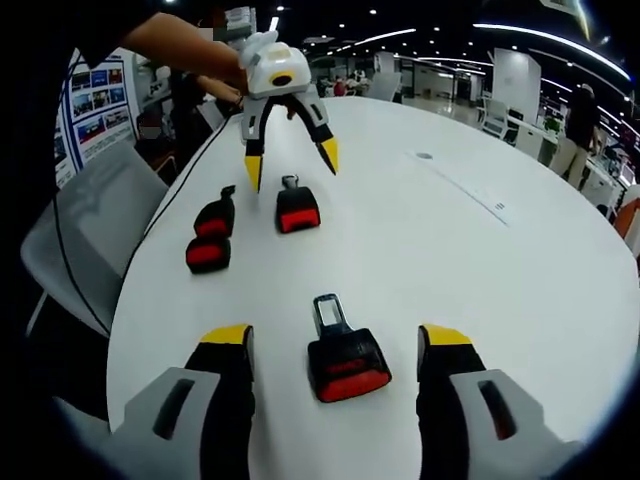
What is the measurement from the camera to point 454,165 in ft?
1.317

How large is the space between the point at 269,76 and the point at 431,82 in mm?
6238

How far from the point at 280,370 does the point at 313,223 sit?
16.9cm

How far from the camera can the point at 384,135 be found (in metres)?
0.569

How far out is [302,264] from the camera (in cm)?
22.4

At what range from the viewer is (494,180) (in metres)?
0.351

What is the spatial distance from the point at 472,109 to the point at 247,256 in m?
5.987

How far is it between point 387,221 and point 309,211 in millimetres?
101

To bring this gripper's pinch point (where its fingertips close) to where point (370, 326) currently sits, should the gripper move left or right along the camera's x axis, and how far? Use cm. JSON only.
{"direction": "right", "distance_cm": 3.4}

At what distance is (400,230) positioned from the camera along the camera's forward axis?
0.827 feet

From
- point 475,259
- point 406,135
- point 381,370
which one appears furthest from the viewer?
point 406,135

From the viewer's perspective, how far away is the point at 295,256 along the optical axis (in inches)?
9.18

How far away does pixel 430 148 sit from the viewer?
0.481m

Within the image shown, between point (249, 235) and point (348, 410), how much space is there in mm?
230

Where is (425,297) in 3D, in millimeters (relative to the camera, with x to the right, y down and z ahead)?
(94, 60, 180)

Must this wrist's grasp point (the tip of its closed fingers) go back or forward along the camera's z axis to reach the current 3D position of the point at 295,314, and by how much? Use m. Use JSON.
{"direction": "forward", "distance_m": 0.054}

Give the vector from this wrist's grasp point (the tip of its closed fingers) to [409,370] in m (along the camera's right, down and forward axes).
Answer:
(0.061, 0.045, 0.006)

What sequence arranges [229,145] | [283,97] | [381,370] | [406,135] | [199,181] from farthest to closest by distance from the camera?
[229,145], [406,135], [199,181], [283,97], [381,370]

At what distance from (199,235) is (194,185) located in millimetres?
263

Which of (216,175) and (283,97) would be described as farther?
(216,175)

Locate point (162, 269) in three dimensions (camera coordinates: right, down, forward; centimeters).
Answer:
(-22.7, 4.9, 22.7)

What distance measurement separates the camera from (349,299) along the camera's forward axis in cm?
18.8

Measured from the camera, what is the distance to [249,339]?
0.297ft

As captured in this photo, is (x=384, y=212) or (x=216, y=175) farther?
(x=216, y=175)

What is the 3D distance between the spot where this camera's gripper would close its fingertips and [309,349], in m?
0.025

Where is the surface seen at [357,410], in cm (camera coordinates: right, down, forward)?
(2.3, 12.7, 11.2)

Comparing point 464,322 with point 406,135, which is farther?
point 406,135
